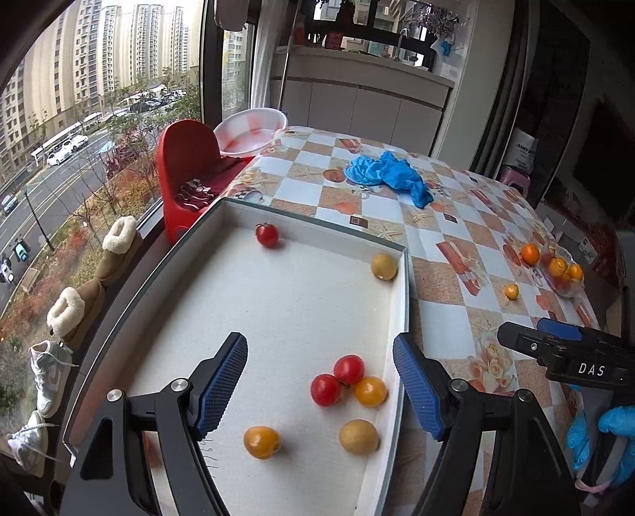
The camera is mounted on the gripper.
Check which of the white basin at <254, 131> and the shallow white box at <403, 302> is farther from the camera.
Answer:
the white basin
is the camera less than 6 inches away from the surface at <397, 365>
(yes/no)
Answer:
yes
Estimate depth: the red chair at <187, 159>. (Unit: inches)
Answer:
28.6 inches
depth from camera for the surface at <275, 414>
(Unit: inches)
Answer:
5.8 inches
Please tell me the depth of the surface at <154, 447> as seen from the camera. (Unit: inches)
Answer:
4.3 inches
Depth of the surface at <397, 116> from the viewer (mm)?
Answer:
1303 millimeters
